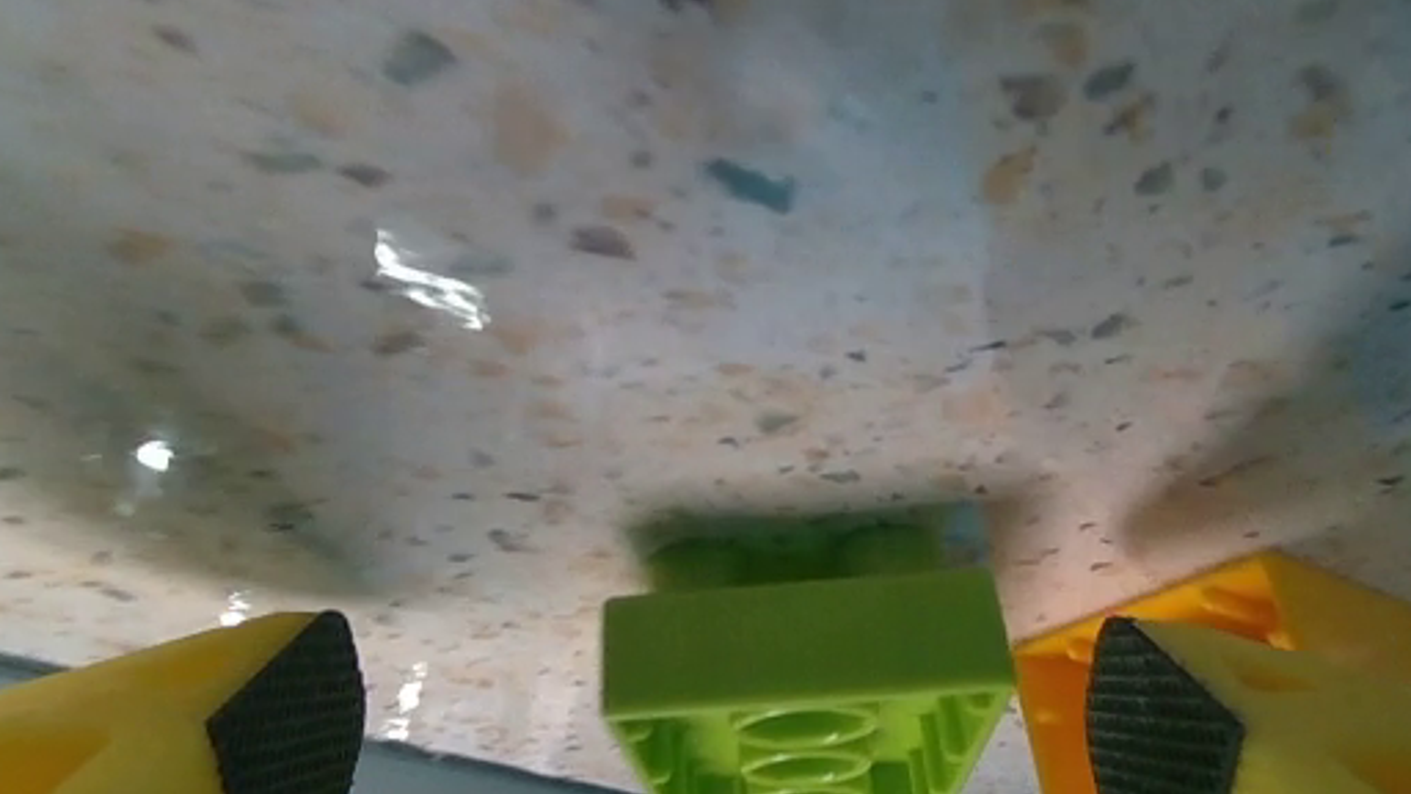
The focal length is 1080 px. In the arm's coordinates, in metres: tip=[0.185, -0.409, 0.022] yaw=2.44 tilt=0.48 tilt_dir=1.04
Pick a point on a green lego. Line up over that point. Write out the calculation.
Green lego: pixel (808, 687)
Spot straight below the gripper: (722, 668)
Gap right in the picture ≈ 0.006 m
Gap up in the picture ≈ 0.014 m
Picture right, in the arm's axes = (cos(yaw), sin(yaw)) = (cos(2.44), sin(2.44)) = (-0.764, 0.645)
Picture up, in the arm's axes = (-sin(yaw), cos(yaw)) = (-0.645, -0.764)
Move = gap right * picture right + gap up * picture up = 0.006 * (-0.764, 0.645) + 0.014 * (-0.645, -0.764) = (-0.014, -0.007) m
New position = tip + move = (0.185, -0.409) + (-0.014, -0.007) = (0.171, -0.416) m
Length of the move = sqrt((-0.014)^2 + (-0.007)^2) = 0.016 m
Lined up before moving (within 0.02 m)? 0.016 < 0.02, so yes
